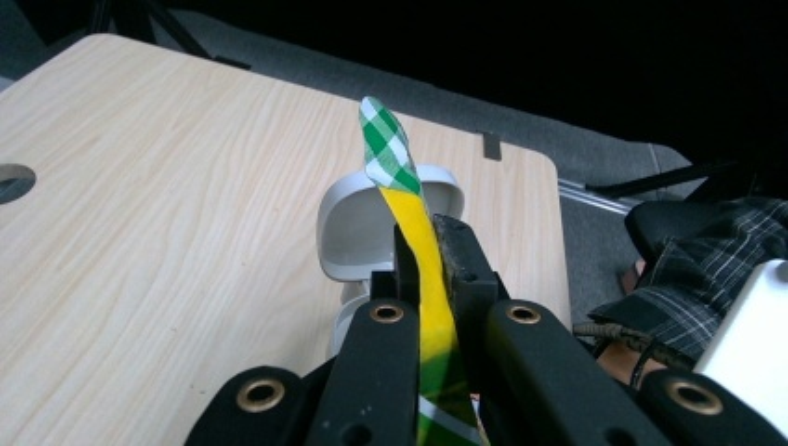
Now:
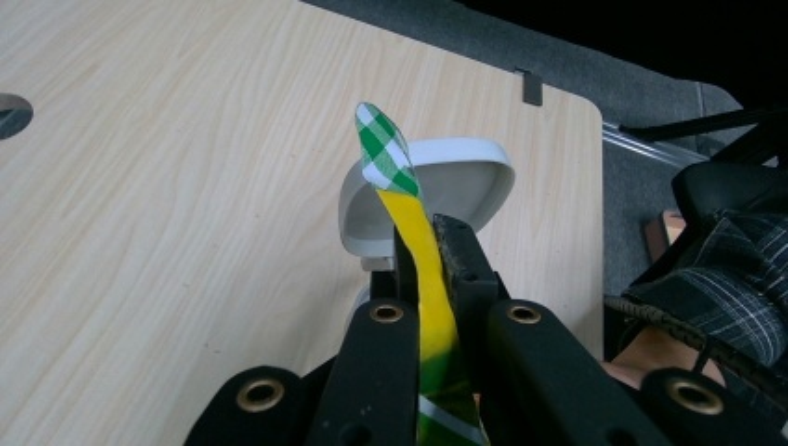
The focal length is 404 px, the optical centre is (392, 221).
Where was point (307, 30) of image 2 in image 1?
[289, 104]
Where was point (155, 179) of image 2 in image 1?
[147, 234]
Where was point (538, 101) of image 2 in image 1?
[497, 156]
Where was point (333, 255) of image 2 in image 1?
[315, 297]
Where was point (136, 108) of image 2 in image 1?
[132, 173]
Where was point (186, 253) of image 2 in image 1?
[175, 300]
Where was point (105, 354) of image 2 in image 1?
[89, 399]
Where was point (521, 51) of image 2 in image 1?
[488, 123]
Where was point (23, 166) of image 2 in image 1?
[22, 226]
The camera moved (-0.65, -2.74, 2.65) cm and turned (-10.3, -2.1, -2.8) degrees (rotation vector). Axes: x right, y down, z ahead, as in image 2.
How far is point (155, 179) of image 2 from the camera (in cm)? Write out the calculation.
Same point in image 1: (147, 234)
Lens distortion: small
With the camera's turn undone = (147, 234) rotated by (10.3, 2.1, 2.8) degrees = (165, 150)
Disparity in y = 150 − 179 = -29 px
Pixels from centre = 150 − 221 = -71 px
Depth = (focal length × move down − pixels from centre × move ahead) ÷ disparity = (404 × (-2.74) − (-71) × 2.65) ÷ (-29) = (-1106.96 − (-188.15)) ÷ (-29) = -918.81 ÷ (-29) = 31.7 cm
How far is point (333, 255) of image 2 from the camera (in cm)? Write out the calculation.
Same point in image 1: (315, 297)
Lens distortion: small
With the camera's turn undone = (315, 297) rotated by (10.3, 2.1, 2.8) degrees = (330, 220)
Disparity in y = 220 − 255 = -35 px
Pixels from centre = 220 − 221 = -1 px
Depth = (focal length × move down − pixels from centre × move ahead) ÷ disparity = (404 × (-2.74) − (-1) × 2.65) ÷ (-35) = (-1106.96 − (-2.65)) ÷ (-35) = -1104.31 ÷ (-35) = 31.6 cm
